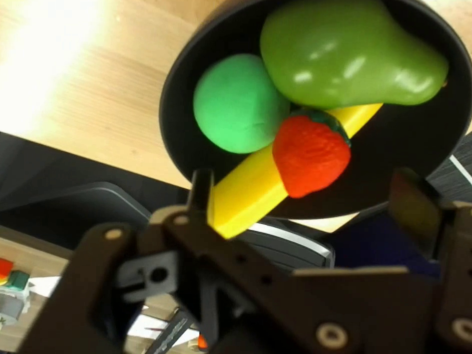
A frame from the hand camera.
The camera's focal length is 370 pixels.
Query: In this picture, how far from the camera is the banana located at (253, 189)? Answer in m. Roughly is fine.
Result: Maybe 0.23 m.
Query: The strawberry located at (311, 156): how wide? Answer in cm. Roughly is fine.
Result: Close to 4 cm.
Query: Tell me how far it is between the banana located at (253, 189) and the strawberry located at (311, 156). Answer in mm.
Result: 56 mm or so.
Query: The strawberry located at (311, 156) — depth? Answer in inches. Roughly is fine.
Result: Its depth is about 7 in.
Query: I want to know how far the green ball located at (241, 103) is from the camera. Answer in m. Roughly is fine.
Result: 0.21 m, roughly.
